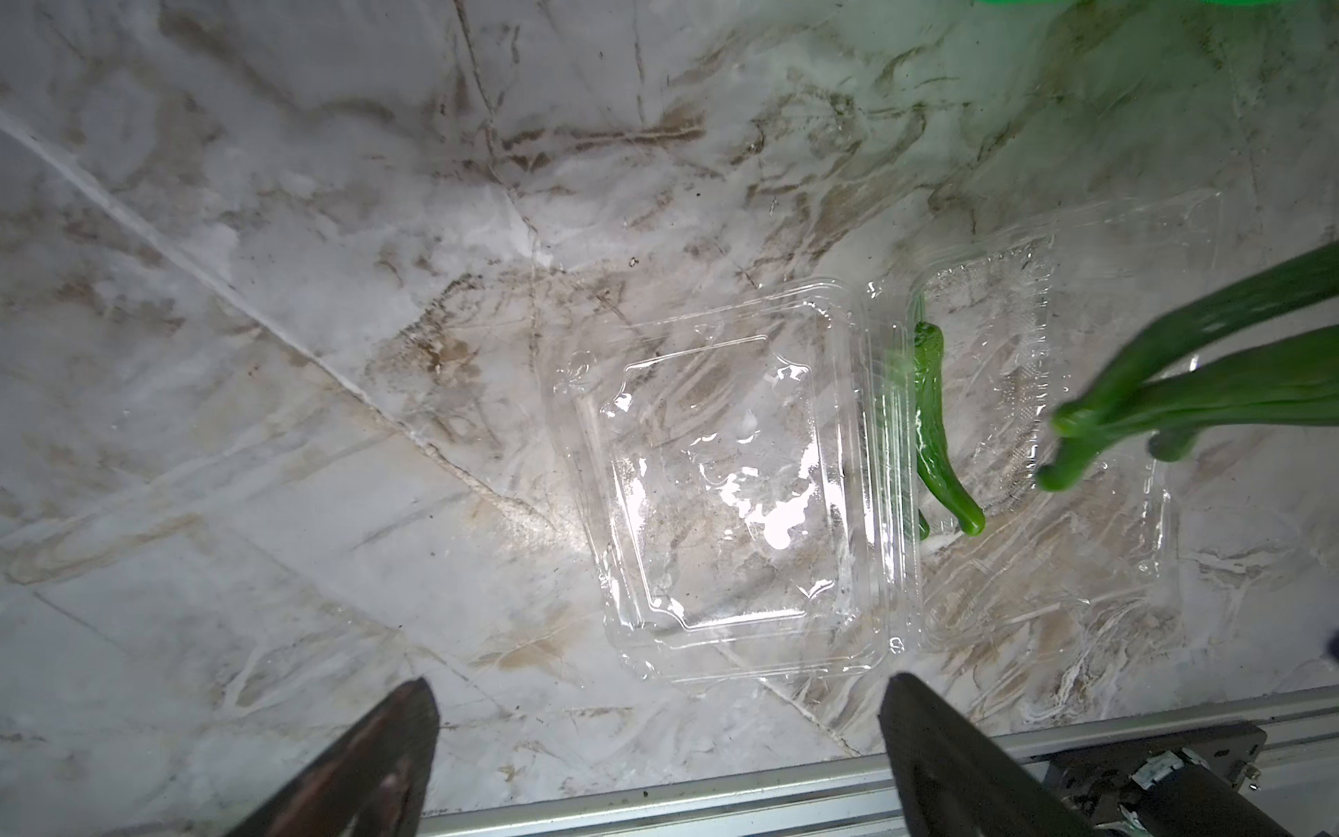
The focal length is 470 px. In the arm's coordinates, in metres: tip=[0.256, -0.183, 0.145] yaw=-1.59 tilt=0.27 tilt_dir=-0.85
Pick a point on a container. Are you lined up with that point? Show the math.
Container: pixel (732, 428)
Going straight down, the gripper lands at: (604, 465)
Error right in the image ≈ 0.062 m
Error up in the image ≈ 0.013 m
Image right, in the arm's axes = (cos(yaw), sin(yaw)) = (cos(-1.59), sin(-1.59)) = (-0.019, -1.000)
Image up, in the arm's axes = (-sin(yaw), cos(yaw)) = (1.000, -0.019)
Move = error right × image right + error up × image up = 0.062 × (-0.019, -1.000) + 0.013 × (1.000, -0.019) = (0.012, -0.062) m
Target = tip + move = (0.256, -0.183) + (0.012, -0.062) = (0.268, -0.245) m
Distance to move = √(0.012² + (-0.062)²) = 0.063 m
Lined up (within 0.02 m)? 0.063 ≥ 0.02, so no
